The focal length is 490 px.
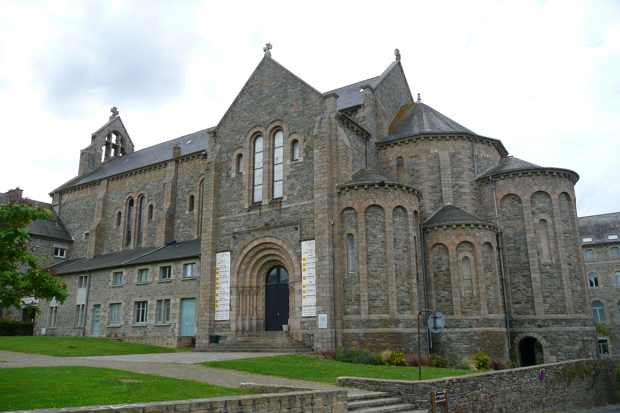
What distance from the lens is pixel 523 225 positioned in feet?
85.5

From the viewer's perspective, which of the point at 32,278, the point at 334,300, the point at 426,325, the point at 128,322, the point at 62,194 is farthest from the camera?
the point at 62,194

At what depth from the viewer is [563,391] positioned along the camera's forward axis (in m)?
21.0

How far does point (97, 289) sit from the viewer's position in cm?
3522

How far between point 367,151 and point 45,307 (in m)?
27.6

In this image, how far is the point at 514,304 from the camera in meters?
25.5

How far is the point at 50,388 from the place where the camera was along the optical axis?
11.5m

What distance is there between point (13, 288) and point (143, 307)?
23.4 meters

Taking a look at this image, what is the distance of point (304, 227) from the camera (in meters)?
24.2

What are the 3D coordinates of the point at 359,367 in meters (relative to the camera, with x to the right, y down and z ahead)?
(1.86, 6.03, 18.39)

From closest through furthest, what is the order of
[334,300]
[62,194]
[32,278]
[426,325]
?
[32,278] < [426,325] < [334,300] < [62,194]

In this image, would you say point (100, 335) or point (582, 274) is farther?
point (100, 335)

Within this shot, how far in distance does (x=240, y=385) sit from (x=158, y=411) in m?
4.59

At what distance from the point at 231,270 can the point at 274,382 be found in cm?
1236

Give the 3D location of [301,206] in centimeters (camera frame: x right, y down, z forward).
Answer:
(-45, 0, 2470)

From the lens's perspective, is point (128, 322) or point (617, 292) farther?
point (617, 292)

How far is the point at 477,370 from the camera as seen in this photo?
19.6m

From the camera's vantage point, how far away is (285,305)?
25.4 meters

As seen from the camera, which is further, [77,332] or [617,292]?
[617,292]

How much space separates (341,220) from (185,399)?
14.5m

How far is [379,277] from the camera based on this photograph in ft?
73.8

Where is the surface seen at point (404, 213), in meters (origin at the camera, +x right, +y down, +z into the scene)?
(4.58, 0.34, 23.80)

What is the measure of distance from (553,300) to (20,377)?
2314cm
